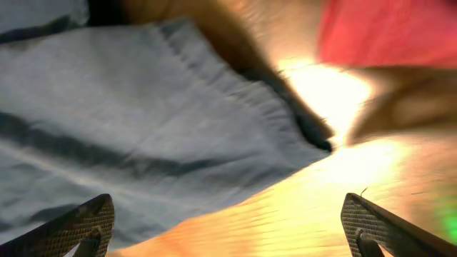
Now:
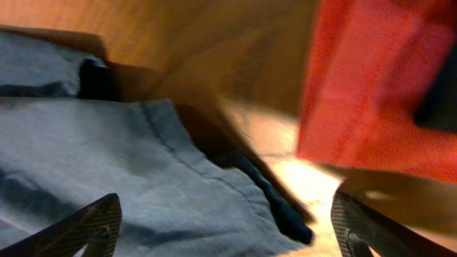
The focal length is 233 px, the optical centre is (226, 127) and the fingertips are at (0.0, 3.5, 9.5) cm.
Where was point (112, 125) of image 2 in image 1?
[129, 50]
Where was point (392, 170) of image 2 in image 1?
[422, 63]
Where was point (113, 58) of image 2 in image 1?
out of view
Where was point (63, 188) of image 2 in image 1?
[87, 132]
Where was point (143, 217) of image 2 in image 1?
[166, 151]
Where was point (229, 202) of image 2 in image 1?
[250, 124]
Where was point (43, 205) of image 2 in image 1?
[71, 149]
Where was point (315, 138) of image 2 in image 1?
[342, 33]
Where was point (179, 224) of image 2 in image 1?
[202, 153]
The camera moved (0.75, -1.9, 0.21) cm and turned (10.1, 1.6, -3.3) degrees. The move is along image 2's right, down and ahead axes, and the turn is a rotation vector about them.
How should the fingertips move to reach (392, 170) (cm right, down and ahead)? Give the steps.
Same point in image 1: (422, 63)
Lens distortion: small
Without the rotation = (422, 63) rotated by (-10.1, -1.6, 3.3) degrees = (408, 117)
Shift in y = 117 − 170 = -53 px
Pixels from centre = 117 − 127 = -10 px
Depth = (focal length × move down − pixels from centre × move ahead) ÷ shift = (233 × (-1.9) − (-10) × 0.21) ÷ (-53) = (-442.7 − (-2.1)) ÷ (-53) = -440.6 ÷ (-53) = 8.3 cm
Right of the camera = (x − centre x) × depth ÷ focal length = (392 − 226) × 8.3 ÷ 233 = 5.9 cm
Down from the camera = (y − centre y) × depth ÷ focal length = (170 − 127) × 8.3 ÷ 233 = 1.5 cm
Offset = (right, down, depth) − fingertips = (5.9, 1.5, 8.3) − (0.0, 3.5, 9.5) = (5.9, -2.0, -1.2) cm
Would closing now pinch that exact spot? no
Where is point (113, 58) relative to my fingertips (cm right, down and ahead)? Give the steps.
Same point in image 1: out of view, so can't triangulate
Depth by eye ≈ 10.8 cm
Right of the camera = (x − centre x) × depth ÷ focal length = (113 − 226) × 10.8 ÷ 233 = -5.2 cm
Down from the camera = (y − centre y) × depth ÷ focal length = (58 − 127) × 10.8 ÷ 233 = -3.2 cm
Offset = (right, down, depth) − fingertips = (-5.2, -3.2, 10.8) − (0.0, 3.5, 9.5) = (-5.2, -6.7, 1.3) cm
Would closing now pinch that exact spot? no
